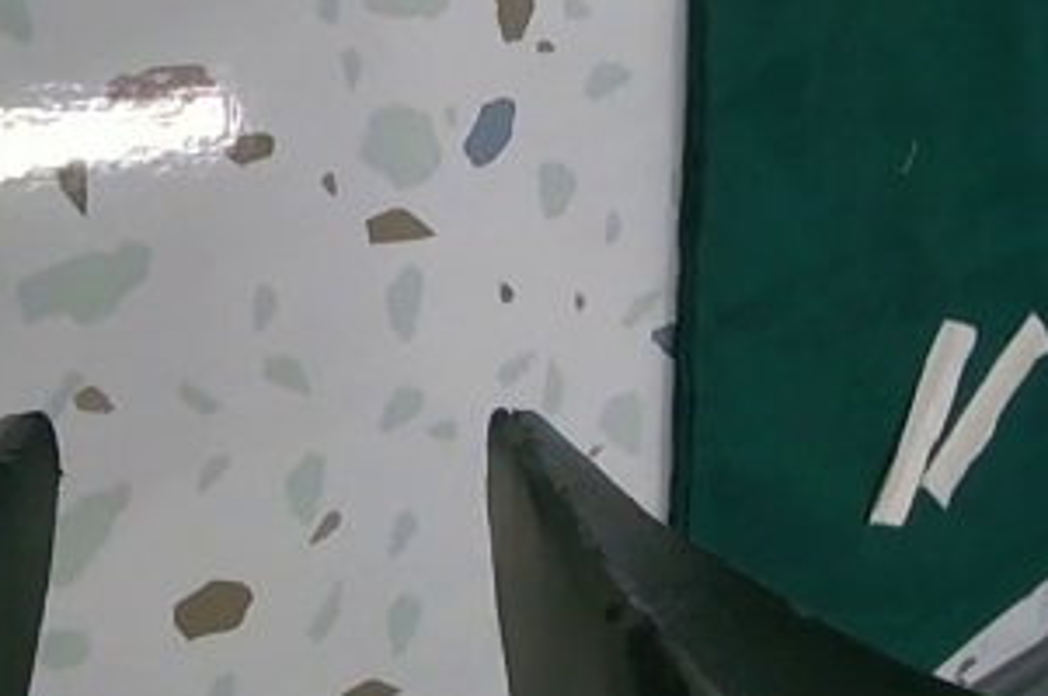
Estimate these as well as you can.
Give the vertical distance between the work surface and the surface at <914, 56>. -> It's 0.000 metres up.
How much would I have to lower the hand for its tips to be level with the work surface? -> The drop is 0.101 metres.
